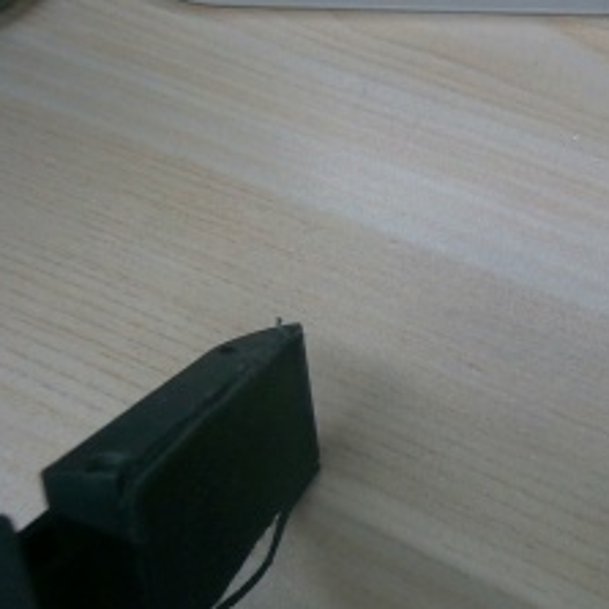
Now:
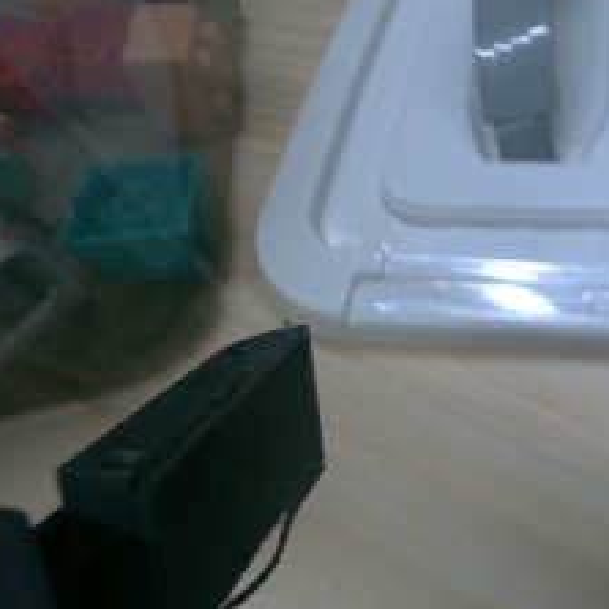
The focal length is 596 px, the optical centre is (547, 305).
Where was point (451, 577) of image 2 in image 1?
[318, 204]
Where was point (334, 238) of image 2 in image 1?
out of view
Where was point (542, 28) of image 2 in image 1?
out of view
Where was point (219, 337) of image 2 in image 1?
[52, 1]
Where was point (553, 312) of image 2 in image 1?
out of view
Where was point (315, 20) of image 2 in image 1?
out of view
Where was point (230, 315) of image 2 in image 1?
out of view
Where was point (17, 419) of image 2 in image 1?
out of view
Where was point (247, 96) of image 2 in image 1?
out of view
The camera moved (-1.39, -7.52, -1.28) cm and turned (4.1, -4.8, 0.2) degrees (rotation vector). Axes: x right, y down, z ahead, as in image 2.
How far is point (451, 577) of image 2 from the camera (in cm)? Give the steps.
In image 1: (318, 204)
Lens distortion: small
With the camera's turn undone = (318, 204) rotated by (-4.1, 4.8, -0.2) degrees = (375, 250)
Disparity in y = 250 - 577 = -327 px
Pixels from centre = 250 - 305 = -55 px
Depth = (focal length * move down - pixels from centre * move ahead) / disparity = (596 * (-7.52) - (-55) * (-1.28)) / (-327) = (-4481.92 - 70.4) / (-327) = -4552.32 / (-327) = 13.9 cm
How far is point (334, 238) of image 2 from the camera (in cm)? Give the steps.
In image 1: out of view, so can't triangulate
Depth ≈ 18.3 cm
